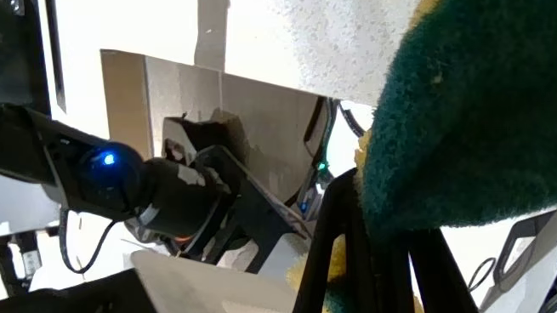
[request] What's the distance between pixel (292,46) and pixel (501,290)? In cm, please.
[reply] Roughly 79 cm.
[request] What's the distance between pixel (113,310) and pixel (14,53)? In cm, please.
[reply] Roughly 125 cm.
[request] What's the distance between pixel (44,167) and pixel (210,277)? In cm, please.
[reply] Roughly 27 cm.
